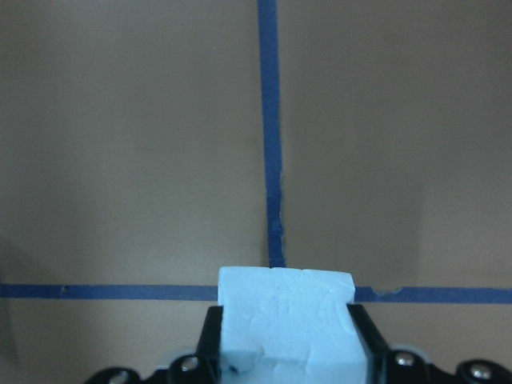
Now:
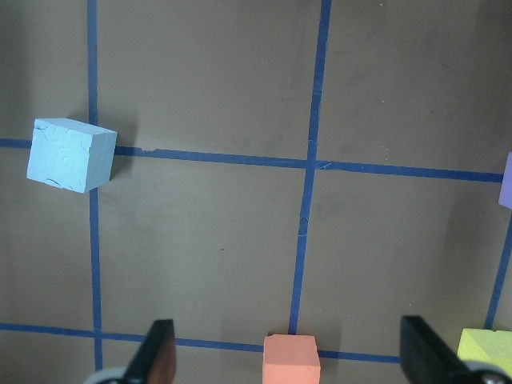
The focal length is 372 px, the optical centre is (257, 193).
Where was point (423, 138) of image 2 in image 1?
out of view
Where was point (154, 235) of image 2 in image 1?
out of view
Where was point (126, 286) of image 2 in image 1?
out of view
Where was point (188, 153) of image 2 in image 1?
[465, 289]
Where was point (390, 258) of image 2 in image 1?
out of view
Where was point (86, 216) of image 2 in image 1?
out of view
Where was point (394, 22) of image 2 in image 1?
out of view
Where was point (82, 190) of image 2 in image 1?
out of view
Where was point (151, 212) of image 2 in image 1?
out of view
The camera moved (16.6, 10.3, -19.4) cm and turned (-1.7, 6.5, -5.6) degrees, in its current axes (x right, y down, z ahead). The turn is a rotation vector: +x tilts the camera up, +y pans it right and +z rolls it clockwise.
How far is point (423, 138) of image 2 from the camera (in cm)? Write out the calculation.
Same point in image 1: out of view, so can't triangulate
Depth by eye ≈ 40.5 cm
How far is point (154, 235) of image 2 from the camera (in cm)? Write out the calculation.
Same point in image 1: out of view, so can't triangulate
Depth by eye ≈ 44.0 cm
